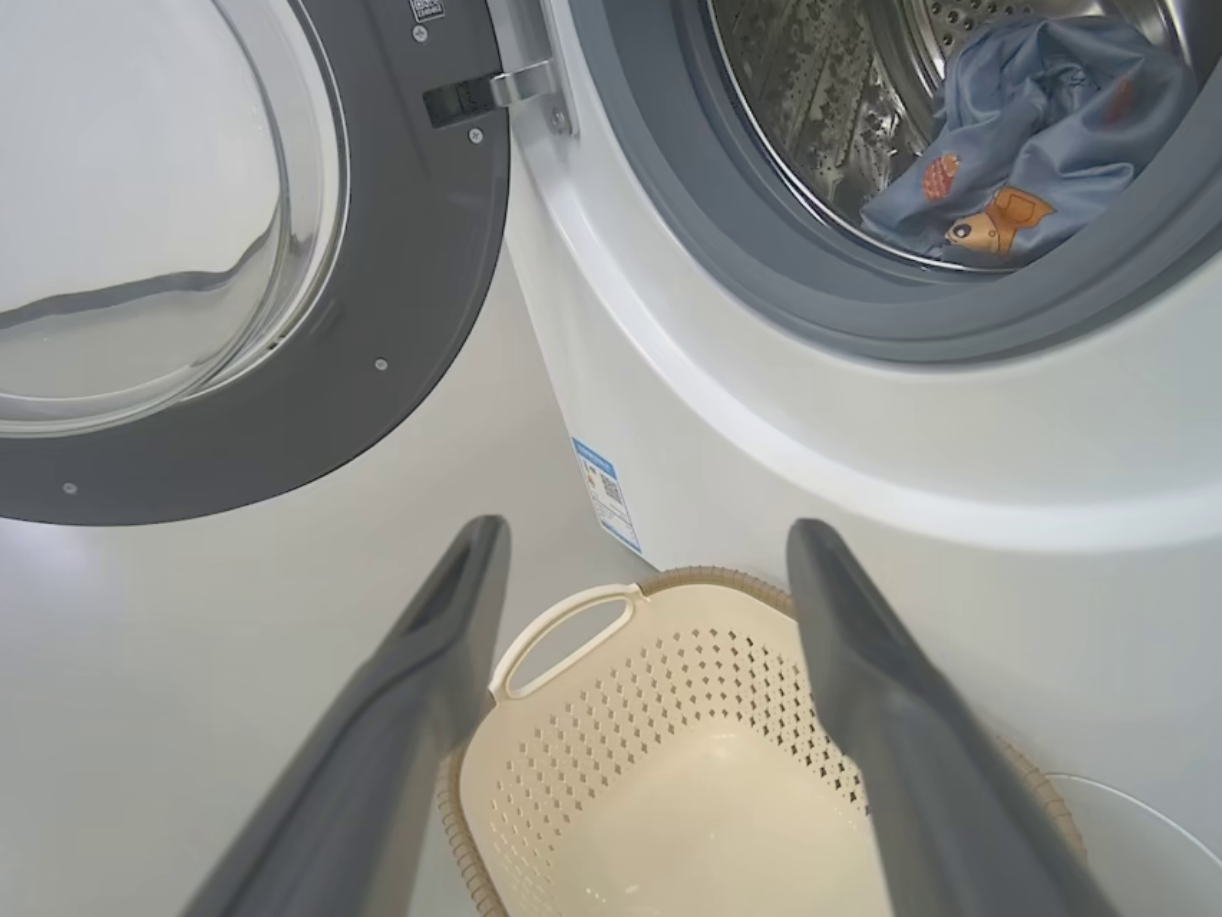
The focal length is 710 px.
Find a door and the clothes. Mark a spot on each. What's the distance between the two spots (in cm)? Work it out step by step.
Door: pixel (69, 195), depth: about 35.8 cm
Clothes: pixel (1029, 139), depth: about 32.6 cm
Gap across the image: about 47.7 cm
Depth gap = 35.8 - 32.6 = 3.2 cm
Distance = sqrt(gap across the image^2 + depth gap^2) = sqrt(47.7^2 + 3.2^2) = 47.8 cm
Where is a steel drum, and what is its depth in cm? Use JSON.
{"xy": [859, 38], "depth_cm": 60.3}
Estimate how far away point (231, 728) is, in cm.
62.5
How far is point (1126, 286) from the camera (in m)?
0.225
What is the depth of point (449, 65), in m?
0.395
